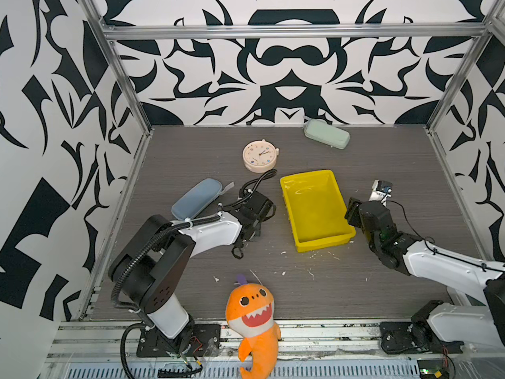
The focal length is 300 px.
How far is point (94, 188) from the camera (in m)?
0.941
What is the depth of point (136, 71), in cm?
108.0
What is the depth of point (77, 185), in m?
0.870
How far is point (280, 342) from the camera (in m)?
0.763
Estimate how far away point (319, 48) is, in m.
1.028
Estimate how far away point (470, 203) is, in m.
1.052
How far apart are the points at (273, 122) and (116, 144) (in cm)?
60.0
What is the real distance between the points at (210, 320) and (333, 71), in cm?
88.3
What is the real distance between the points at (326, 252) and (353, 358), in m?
0.267
